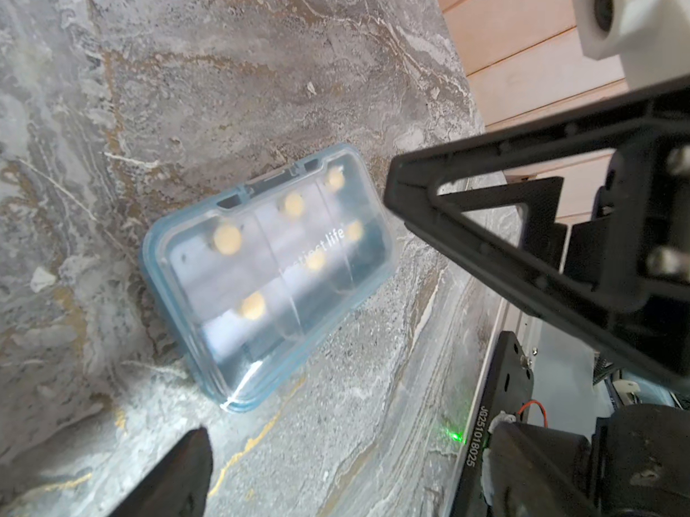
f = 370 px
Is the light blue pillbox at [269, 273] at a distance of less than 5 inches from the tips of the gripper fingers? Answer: yes
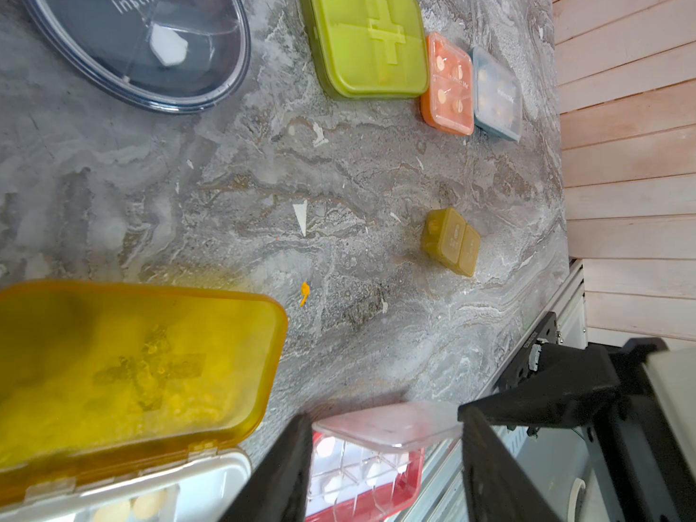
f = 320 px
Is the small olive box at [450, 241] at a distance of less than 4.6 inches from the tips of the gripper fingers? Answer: no
